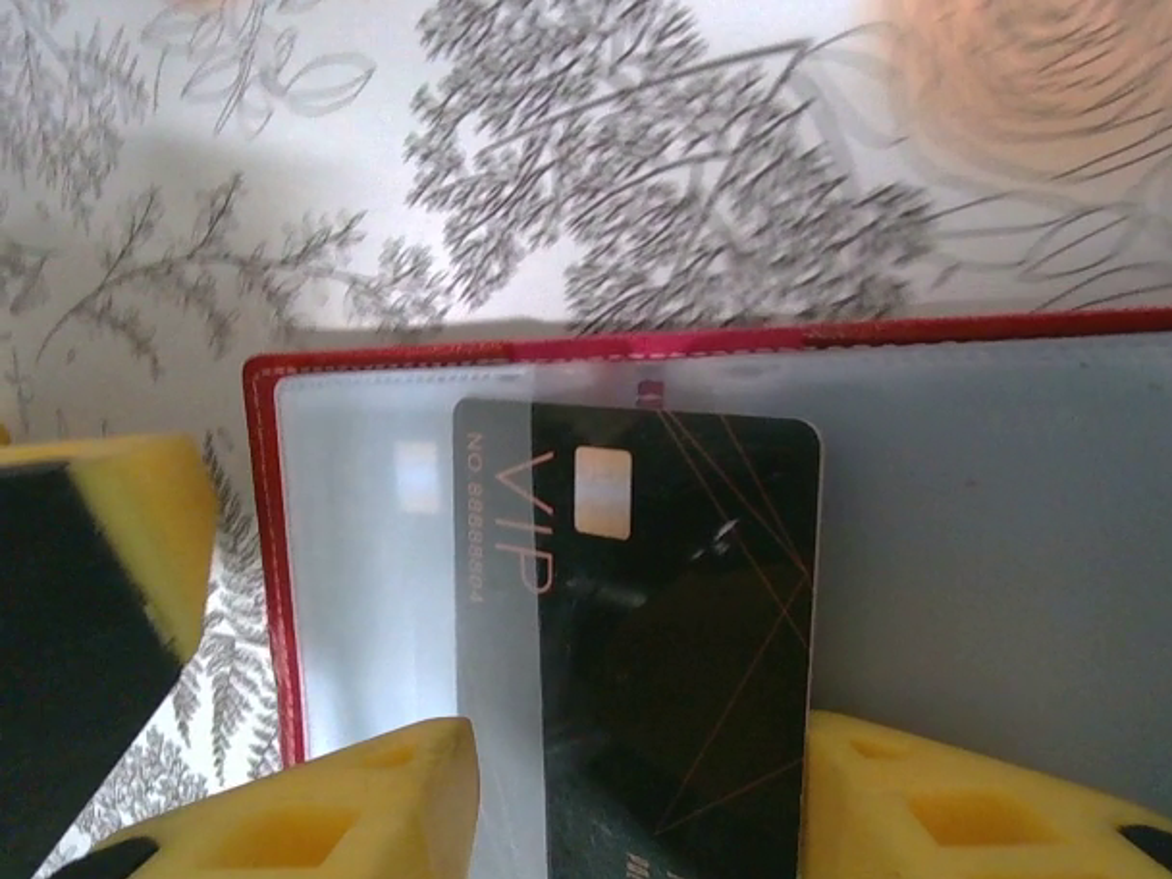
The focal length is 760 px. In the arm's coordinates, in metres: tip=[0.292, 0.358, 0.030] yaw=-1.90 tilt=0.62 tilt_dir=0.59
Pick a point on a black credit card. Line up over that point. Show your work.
Black credit card: pixel (656, 637)
Going straight down, the gripper lands at: (646, 736)
Offset right in the picture ≈ 0.002 m
Offset up in the picture ≈ 0.015 m
Picture right, in the arm's axes = (cos(yaw), sin(yaw)) = (cos(-1.90), sin(-1.90)) = (-0.323, -0.946)
Picture up, in the arm's axes = (-sin(yaw), cos(yaw)) = (0.946, -0.323)
Move = offset right * picture right + offset up * picture up = 0.002 * (-0.323, -0.946) + 0.015 * (0.946, -0.323) = (0.014, -0.007) m
Goal = tip + move = (0.292, 0.358) + (0.014, -0.007) = (0.306, 0.351) m
Length of the move = sqrt(0.014^2 + (-0.007)^2) = 0.016 m
Lined up to begin with (within 0.02 m)? 0.016 < 0.02, so yes
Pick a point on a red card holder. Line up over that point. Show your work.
Red card holder: pixel (1022, 540)
Going straight down, the gripper lands at: (646, 736)
Offset right in the picture ≈ 0.042 m
Offset up in the picture ≈ 0.028 m
Picture right, in the arm's axes = (cos(yaw), sin(yaw)) = (cos(-1.90), sin(-1.90)) = (-0.323, -0.946)
Picture up, in the arm's axes = (-sin(yaw), cos(yaw)) = (0.946, -0.323)
Move = offset right * picture right + offset up * picture up = 0.042 * (-0.323, -0.946) + 0.028 * (0.946, -0.323) = (0.013, -0.049) m
Goal = tip + move = (0.292, 0.358) + (0.013, -0.049) = (0.305, 0.309) m
Length of the move = sqrt(0.013^2 + (-0.049)^2) = 0.051 m
Lined up to begin with (within 0.02 m)? 0.051 >= 0.02, so no
